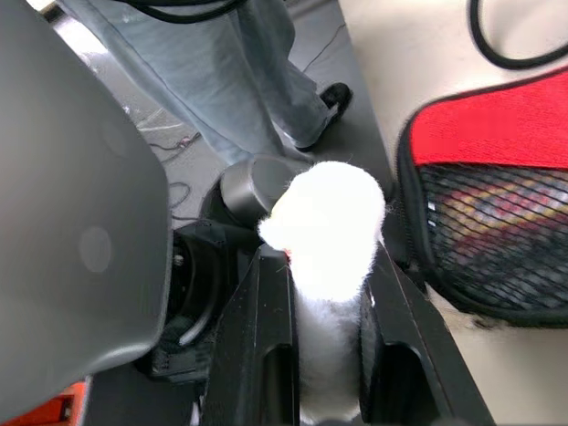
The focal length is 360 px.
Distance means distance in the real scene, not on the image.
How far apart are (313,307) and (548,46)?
8.48 inches

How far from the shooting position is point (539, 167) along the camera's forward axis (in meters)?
0.165

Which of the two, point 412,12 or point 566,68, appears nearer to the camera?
point 566,68

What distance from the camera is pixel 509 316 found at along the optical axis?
0.150 meters

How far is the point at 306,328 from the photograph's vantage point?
70 mm

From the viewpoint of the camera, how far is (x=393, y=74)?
0.233 meters

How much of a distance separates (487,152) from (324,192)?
0.139 metres

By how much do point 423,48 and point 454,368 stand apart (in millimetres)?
225

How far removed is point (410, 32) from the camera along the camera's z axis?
24.0 centimetres

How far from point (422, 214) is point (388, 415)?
12.2 cm

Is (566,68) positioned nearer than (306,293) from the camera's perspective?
No

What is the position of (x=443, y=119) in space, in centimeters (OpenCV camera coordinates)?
(8.4, -5.0, 19.0)

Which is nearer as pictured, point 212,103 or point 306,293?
point 306,293

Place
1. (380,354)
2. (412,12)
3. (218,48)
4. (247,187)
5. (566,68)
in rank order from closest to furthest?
(380,354)
(566,68)
(412,12)
(247,187)
(218,48)

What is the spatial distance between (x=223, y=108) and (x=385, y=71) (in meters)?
0.489

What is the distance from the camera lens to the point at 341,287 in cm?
7.0

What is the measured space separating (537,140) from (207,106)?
582 millimetres

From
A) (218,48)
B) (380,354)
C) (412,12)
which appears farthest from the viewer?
(218,48)

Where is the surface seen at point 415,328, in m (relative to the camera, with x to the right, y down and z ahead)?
(0.023, 0.020, 0.063)

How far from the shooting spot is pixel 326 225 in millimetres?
71

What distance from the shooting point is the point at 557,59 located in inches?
7.50

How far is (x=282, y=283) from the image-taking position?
2.68 inches

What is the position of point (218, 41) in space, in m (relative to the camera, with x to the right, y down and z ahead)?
(-0.104, -0.273, 0.566)
